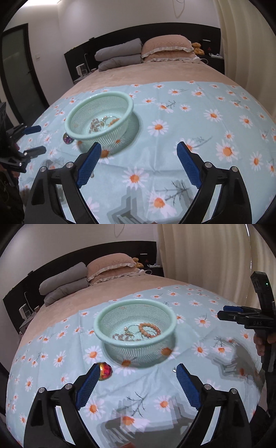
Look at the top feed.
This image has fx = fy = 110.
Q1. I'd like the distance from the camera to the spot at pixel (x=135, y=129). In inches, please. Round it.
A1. 12

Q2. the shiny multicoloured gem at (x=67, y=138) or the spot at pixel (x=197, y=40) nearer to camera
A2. shiny multicoloured gem at (x=67, y=138)

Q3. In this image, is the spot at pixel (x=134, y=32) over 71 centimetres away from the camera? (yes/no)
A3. yes

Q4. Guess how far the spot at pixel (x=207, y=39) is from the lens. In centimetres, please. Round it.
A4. 107

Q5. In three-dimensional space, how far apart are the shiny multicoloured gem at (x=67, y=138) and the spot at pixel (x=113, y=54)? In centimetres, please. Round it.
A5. 122

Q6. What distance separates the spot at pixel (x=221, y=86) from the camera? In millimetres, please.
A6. 420

